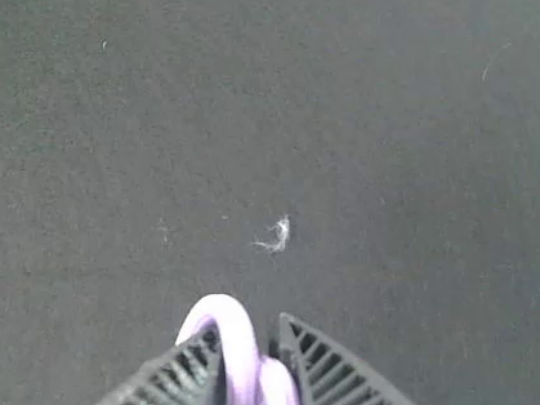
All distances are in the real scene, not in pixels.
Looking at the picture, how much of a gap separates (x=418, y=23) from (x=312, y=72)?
6.3cm

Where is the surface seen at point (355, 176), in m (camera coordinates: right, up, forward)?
(0.042, 0.013, 0.289)

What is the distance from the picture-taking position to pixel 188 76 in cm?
30.3

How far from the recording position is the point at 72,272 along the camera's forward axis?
0.277m

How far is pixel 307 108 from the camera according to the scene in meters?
0.298

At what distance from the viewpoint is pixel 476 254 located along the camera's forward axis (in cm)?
27.8

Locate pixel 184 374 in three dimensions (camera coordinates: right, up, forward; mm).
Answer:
(-16, -33, 111)

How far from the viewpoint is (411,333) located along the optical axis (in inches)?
10.53

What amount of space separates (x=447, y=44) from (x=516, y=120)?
5.3 cm

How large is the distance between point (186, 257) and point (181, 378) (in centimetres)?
17.0

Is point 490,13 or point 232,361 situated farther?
point 490,13

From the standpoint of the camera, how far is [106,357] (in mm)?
266

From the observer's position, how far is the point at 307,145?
0.962 ft

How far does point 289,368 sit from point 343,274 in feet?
0.516

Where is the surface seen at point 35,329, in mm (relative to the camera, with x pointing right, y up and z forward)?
(-107, -58, 270)

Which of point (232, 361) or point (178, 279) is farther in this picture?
point (178, 279)

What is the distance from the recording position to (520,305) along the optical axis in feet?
0.889

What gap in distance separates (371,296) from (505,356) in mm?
68

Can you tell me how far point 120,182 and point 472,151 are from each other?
0.574 feet

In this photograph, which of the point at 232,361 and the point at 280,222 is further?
the point at 280,222

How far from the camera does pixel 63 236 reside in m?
0.282
